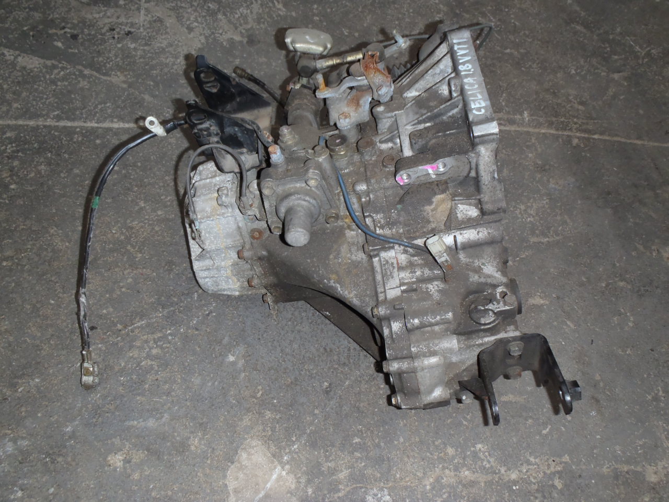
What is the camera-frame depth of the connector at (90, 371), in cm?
80.0
